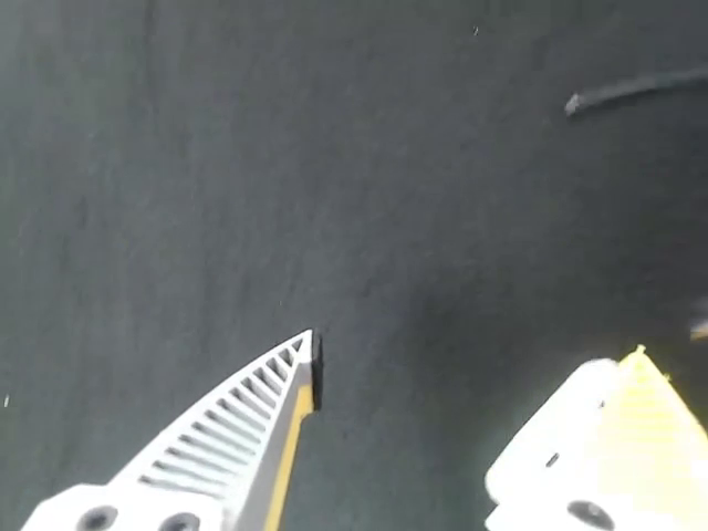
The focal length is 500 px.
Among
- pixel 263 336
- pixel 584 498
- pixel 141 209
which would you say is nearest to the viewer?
pixel 584 498

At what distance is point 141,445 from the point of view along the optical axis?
0.605 feet

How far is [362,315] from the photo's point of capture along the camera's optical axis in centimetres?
17.9

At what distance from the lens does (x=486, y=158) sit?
0.603 ft

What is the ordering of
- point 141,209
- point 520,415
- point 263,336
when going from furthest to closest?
point 141,209 → point 263,336 → point 520,415

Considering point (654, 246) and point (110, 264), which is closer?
point (654, 246)

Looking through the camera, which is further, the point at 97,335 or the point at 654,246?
the point at 97,335

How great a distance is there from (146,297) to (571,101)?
17.5 centimetres

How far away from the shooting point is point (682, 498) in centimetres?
7.3

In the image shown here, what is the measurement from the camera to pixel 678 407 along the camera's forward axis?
88mm

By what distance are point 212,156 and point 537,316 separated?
5.38 inches

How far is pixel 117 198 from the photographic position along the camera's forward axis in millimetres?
208

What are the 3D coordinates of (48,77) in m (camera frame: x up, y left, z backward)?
(0.081, 0.132, -0.227)

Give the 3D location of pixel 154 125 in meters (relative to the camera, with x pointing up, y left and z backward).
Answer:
(0.056, 0.079, -0.212)

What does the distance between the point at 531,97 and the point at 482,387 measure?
10.6cm

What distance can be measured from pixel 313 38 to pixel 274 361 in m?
0.147

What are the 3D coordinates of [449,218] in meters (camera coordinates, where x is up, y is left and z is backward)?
(0.015, -0.039, -0.181)

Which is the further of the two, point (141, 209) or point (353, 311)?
point (141, 209)

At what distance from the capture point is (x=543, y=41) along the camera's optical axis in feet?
0.622

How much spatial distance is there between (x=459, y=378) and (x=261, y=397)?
8.7cm

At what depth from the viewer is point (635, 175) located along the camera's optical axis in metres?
0.174

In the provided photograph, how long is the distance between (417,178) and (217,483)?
0.133m

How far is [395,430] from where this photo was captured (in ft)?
0.555
